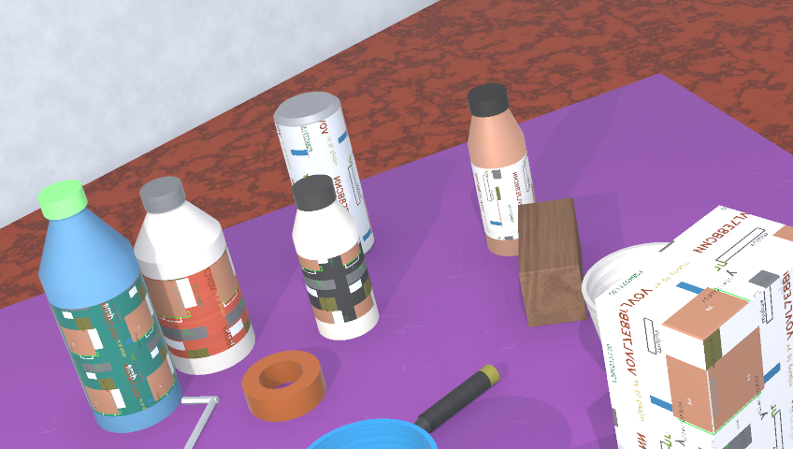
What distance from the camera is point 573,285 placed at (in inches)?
37.14

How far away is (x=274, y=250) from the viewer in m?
1.135

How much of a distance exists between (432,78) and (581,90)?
1.396 ft

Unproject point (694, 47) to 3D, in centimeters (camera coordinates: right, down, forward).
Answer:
(72.8, -43.3, 330.9)

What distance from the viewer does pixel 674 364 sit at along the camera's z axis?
66.2 centimetres

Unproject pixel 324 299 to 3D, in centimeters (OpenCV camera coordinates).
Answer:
(-5.3, 5.5, 98.3)

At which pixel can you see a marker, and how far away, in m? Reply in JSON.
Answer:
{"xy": [457, 398], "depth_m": 0.891}

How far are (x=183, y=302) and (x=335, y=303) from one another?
0.109 meters

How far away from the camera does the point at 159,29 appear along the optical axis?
3361mm

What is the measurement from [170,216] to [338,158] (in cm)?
15.6

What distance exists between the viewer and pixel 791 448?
722mm

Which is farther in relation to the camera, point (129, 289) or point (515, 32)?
point (515, 32)

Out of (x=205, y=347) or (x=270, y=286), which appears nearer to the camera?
(x=205, y=347)

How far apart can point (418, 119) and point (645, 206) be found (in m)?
2.221

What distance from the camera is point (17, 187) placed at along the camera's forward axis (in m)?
3.227

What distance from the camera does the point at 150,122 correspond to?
3.415 m

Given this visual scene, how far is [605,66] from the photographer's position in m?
3.316

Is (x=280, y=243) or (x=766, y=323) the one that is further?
(x=280, y=243)
